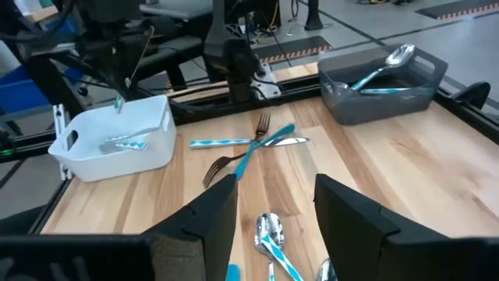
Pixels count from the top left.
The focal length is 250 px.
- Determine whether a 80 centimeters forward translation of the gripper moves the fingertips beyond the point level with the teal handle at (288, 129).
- yep
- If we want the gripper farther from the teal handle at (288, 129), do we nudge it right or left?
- left
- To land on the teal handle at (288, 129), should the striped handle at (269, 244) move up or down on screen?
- up
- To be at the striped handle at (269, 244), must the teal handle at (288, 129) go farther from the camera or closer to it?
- closer
